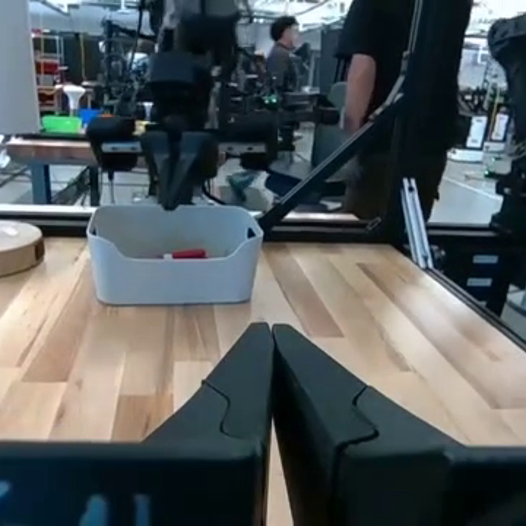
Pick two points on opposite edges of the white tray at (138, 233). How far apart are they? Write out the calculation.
Physical span ≈ 18.6 cm
Opposite edges: (91, 254), (259, 254)
Span in pixels = 259 − 91 = 168 px
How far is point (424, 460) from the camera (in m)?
0.042
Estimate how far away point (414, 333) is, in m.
0.506
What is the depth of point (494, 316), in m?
0.552
